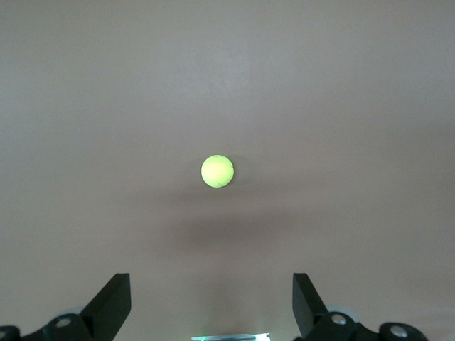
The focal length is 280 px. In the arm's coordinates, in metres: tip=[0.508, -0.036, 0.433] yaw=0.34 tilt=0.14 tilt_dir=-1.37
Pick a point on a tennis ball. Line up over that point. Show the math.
Tennis ball: at (217, 170)
Going straight down, the gripper lands at: (228, 159)
Offset right in the picture ≈ -0.021 m
Offset up in the picture ≈ -0.017 m
Picture right, in the arm's axes = (cos(yaw), sin(yaw)) = (cos(0.34), sin(0.34)) = (0.943, 0.333)
Picture up, in the arm's axes = (-sin(yaw), cos(yaw)) = (-0.333, 0.943)
Move = offset right · picture right + offset up · picture up = -0.021 · (0.943, 0.333) + (-0.017) · (-0.333, 0.943) = (-0.014, -0.023) m
Goal = tip + move = (0.508, -0.036) + (-0.014, -0.023) = (0.494, -0.059) m
Distance to move = √((-0.014)² + (-0.023)²) = 0.027 m
Already lined up (within 0.02 m)? 0.027 ≥ 0.02, so no
